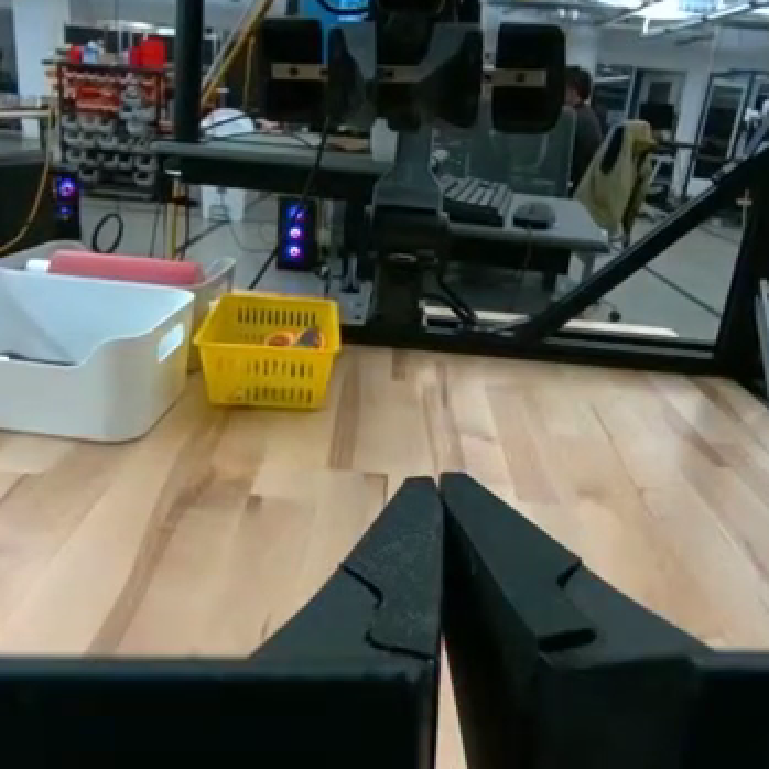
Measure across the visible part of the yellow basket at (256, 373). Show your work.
Actual span ~ 10.6 cm
Opposite edges: (198, 347), (335, 354)
Apparent span = sqrt((335 - 198)**2 + (354 - 347)**2) = 137 px
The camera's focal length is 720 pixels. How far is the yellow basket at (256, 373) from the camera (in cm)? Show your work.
Distance = focal length * actual span / apparent span = 720 * 10.6 / 137 = 55.7 cm
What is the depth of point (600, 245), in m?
1.131
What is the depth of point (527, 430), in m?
0.586
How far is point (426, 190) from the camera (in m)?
0.710
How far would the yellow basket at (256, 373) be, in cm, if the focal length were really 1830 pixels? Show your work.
Distance = focal length * actual span / apparent span = 1830 * 10.6 / 137 = 141.6 cm
